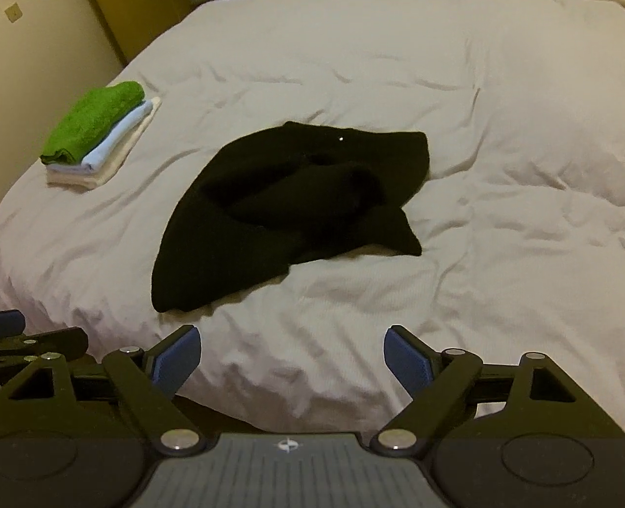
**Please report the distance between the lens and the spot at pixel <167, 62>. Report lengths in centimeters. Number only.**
100

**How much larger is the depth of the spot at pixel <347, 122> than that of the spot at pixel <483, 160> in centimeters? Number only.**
13

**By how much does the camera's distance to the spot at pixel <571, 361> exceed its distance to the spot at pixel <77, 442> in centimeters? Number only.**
33

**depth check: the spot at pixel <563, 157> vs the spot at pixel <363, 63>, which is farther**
spot at pixel <363, 63>

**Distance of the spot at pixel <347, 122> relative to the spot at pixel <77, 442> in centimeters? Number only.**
73

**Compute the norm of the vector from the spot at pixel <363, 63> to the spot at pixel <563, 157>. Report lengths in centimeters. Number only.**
54

